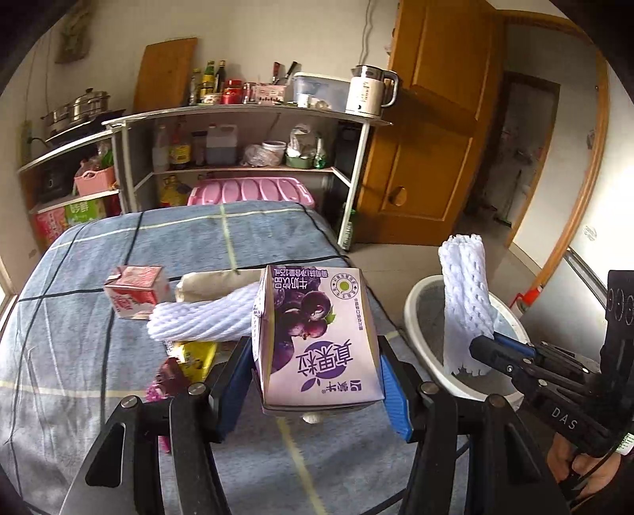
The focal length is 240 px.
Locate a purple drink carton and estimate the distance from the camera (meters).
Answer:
(317, 337), 0.103 meters

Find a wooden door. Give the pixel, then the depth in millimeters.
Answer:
(432,119), 967 millimeters

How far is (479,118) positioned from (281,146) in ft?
3.93

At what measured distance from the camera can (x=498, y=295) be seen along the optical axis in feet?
4.17

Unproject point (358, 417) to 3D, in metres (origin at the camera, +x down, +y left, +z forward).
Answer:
(0.121, -0.038, 0.183)

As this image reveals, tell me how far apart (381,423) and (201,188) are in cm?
113.1

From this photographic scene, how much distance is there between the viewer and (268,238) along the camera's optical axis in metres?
0.37

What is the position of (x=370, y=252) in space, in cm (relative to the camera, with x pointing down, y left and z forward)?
(-14.3, -32.0, 135.6)

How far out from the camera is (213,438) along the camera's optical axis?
6.0 cm

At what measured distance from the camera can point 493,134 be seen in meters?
1.90

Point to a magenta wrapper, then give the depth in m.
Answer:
(167,380), 0.142 m

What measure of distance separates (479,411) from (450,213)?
5.413ft

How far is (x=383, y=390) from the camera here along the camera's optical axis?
91 millimetres

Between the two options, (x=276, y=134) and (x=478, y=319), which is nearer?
(x=478, y=319)

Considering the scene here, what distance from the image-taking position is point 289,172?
1.27 meters

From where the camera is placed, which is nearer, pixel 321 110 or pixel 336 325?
pixel 336 325

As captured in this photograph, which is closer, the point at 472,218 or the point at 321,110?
the point at 321,110

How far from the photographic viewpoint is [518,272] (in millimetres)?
1606

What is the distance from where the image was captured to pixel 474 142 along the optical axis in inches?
42.22

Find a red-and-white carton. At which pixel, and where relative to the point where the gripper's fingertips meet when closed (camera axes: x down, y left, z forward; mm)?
(135, 293), offset (-18, 180, 66)

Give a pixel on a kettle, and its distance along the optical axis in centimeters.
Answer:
(367, 91), 72.9 centimeters

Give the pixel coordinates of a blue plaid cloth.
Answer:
(79, 357)

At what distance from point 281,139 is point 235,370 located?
1.37 metres
